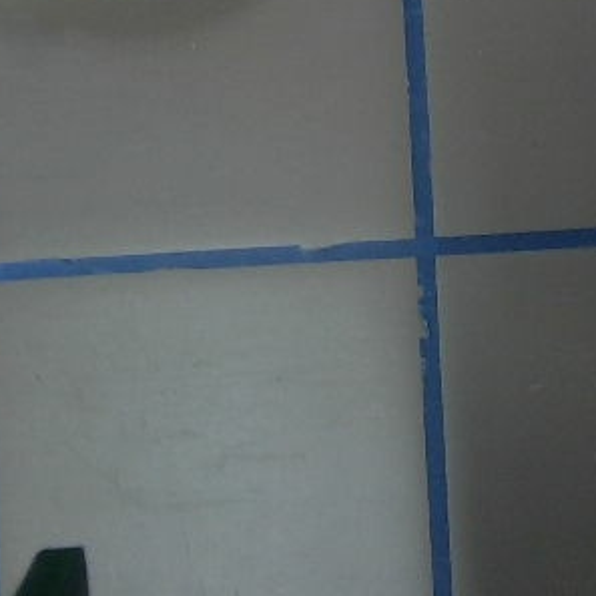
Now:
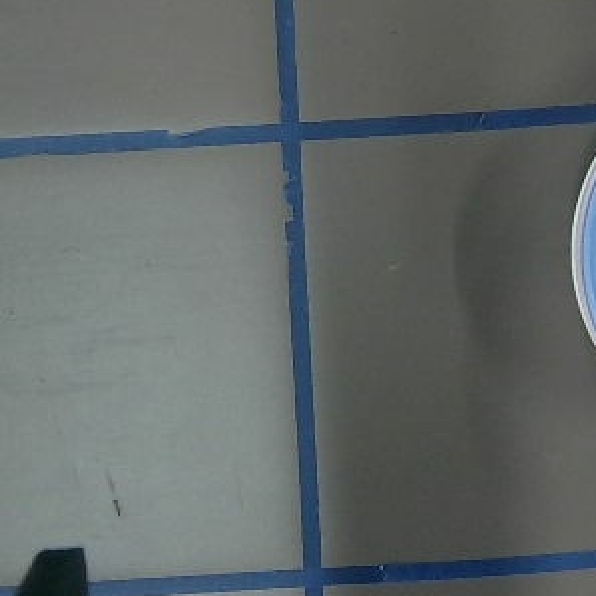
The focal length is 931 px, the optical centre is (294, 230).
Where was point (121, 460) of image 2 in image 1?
[251, 581]
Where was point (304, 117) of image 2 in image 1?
[439, 231]
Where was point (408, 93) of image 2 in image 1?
[548, 206]
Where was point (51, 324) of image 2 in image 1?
[182, 438]
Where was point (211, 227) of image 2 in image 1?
[344, 343]
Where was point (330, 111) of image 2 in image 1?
[466, 225]
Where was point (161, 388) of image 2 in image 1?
[292, 507]
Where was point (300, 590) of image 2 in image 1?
out of view
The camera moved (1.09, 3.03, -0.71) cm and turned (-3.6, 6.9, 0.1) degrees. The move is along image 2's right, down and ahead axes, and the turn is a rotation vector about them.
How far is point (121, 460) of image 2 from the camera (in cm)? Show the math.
Same point in image 1: (251, 581)
Lens distortion: small
Without the rotation = (251, 581) rotated by (3.6, -6.9, -0.1) degrees = (140, 520)
Shift in y = 520 − 460 = 60 px
Pixels from centre = 520 − 230 = 290 px
Depth = (focal length × move down − pixels from centre × move ahead) / shift = (931 × 3.03 − 290 × (-0.71)) / 60 = (2820.93 − (-205.9)) / 60 = 3026.83 / 60 = 50.4 cm
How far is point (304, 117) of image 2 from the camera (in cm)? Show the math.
Same point in image 1: (439, 231)
Lens distortion: small
Without the rotation = (439, 231) rotated by (3.6, -6.9, -0.1) degrees = (326, 173)
Shift in y = 173 − 117 = 56 px
Pixels from centre = 173 − 230 = -57 px
Depth = (focal length × move down − pixels from centre × move ahead) / shift = (931 × 3.03 − (-57) × (-0.71)) / 56 = (2820.93 − 40.47) / 56 = 2780.46 / 56 = 49.7 cm
